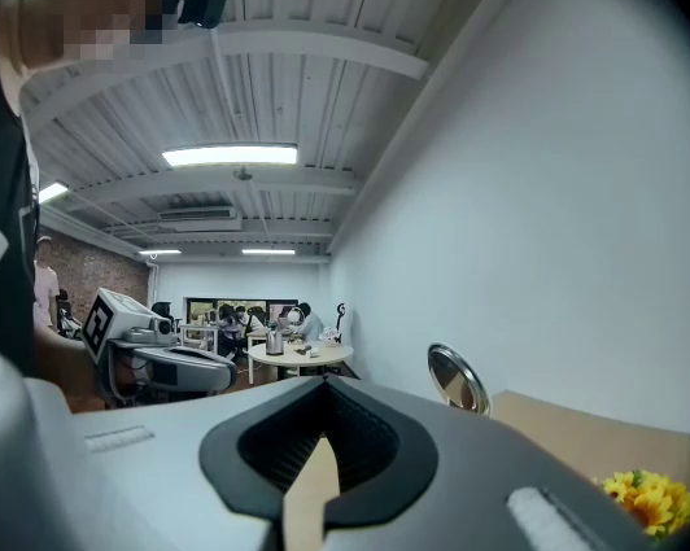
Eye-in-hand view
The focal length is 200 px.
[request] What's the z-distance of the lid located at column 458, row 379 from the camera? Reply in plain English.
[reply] The distance from the camera to the lid located at column 458, row 379 comes out to 0.7 ft.
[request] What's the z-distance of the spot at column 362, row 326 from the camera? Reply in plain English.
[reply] The distance from the camera to the spot at column 362, row 326 comes out to 8.2 ft.
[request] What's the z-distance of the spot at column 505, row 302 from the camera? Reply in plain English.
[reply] The distance from the camera to the spot at column 505, row 302 comes out to 2.4 ft.
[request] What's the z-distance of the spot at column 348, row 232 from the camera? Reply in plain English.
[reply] The distance from the camera to the spot at column 348, row 232 comes out to 10.1 ft.
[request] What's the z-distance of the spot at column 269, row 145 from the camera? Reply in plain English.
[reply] The distance from the camera to the spot at column 269, row 145 comes out to 3.9 ft.
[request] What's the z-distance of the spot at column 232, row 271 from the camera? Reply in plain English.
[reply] The distance from the camera to the spot at column 232, row 271 comes out to 13.0 ft.
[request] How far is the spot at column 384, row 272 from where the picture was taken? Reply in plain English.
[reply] The distance from the camera to the spot at column 384, row 272 comes out to 6.3 ft.
